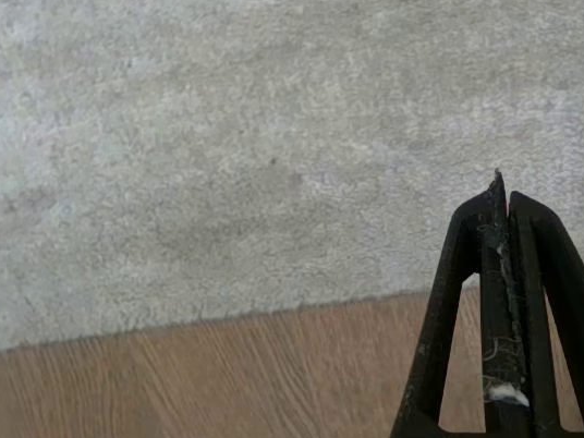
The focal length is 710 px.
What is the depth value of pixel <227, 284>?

approximately 0.516 meters

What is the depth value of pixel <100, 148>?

approximately 0.500 meters

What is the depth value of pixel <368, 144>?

approximately 0.457 meters

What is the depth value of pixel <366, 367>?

approximately 0.529 meters

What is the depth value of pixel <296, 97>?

approximately 0.457 meters

